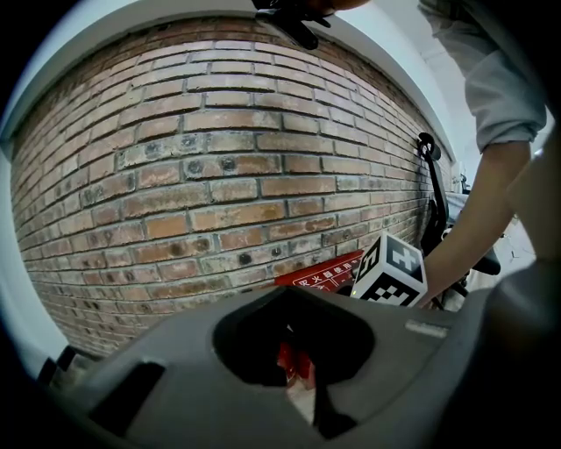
The distance between the lens and the point at (335, 113) is 0.346 m.
Measured from the camera, the point at (302, 125) is 0.320 m away.
Of the point at (233, 188) and the point at (391, 235), the more distant from the viewpoint is the point at (233, 188).
The point at (279, 155) sits 0.316 m from the camera.
The range from the camera to the point at (266, 257) is 0.356 m.
The real-world distance between the point at (302, 125) and the point at (233, 188) is approximately 0.257 m.
The estimated depth of the point at (260, 166) from the camera is 0.305 m.
The distance from the point at (335, 113) to the point at (279, 155) is 0.264 m.
